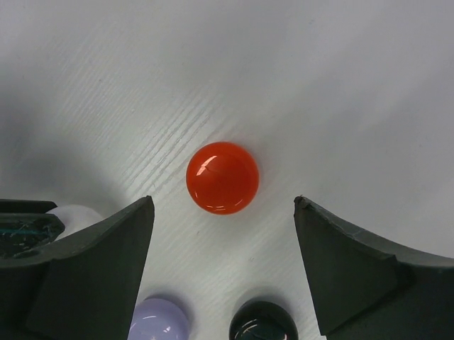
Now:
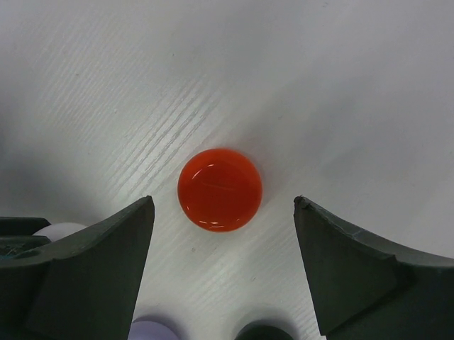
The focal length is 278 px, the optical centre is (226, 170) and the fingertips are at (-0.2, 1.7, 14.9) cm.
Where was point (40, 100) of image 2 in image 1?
[67, 101]
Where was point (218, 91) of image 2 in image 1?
[222, 94]
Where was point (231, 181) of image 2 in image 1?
[233, 170]
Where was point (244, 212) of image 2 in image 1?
[244, 197]
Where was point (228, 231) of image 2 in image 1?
[231, 213]
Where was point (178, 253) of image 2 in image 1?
[185, 236]
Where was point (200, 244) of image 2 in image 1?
[205, 227]
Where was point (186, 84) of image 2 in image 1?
[194, 88]
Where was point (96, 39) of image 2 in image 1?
[117, 49]
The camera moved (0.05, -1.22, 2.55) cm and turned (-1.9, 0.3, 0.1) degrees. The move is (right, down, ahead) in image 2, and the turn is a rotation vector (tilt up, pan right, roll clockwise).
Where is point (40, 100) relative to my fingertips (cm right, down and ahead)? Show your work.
Same point in image 1: (67, 101)
Lens distortion: small
With the camera's turn undone = (67, 101) rotated by (1.9, -0.3, -0.1) degrees = (64, 91)
Shift in x = 64 - 40 = 24 px
Pixels from centre = 64 - 226 = -162 px
Depth = (focal length * move right - pixels from centre * move ahead) / shift = (278 * 0.05 - (-162) * 2.55) / 24 = (13.9 - (-413.1)) / 24 = 427 / 24 = 17.8 cm
Right of the camera: about -12.1 cm
Down from the camera: about -4.6 cm
Offset = (right, down, depth) - fingertips = (-12.1, -4.6, 17.8) - (-0.2, 1.7, 14.9) = (-11.9, -6.3, 2.9) cm
Between the fingers? no
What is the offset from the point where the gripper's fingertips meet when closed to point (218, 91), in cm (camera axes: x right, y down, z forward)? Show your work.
Same point in image 1: (222, 94)
Lens distortion: small
With the camera's turn undone = (222, 94) rotated by (1.9, -0.3, -0.1) degrees = (220, 84)
Shift in y = 84 - 91 = -7 px, too small to triangulate
Depth by eye: about 16.3 cm
Right of the camera = (x - centre x) * depth / focal length = (218 - 226) * 16.3 / 278 = -0.5 cm
Down from the camera = (y - centre y) * depth / focal length = (91 - 170) * 16.3 / 278 = -4.6 cm
Offset = (right, down, depth) - fingertips = (-0.5, -4.6, 16.3) - (-0.2, 1.7, 14.9) = (-0.3, -6.3, 1.4) cm
Between the fingers? no
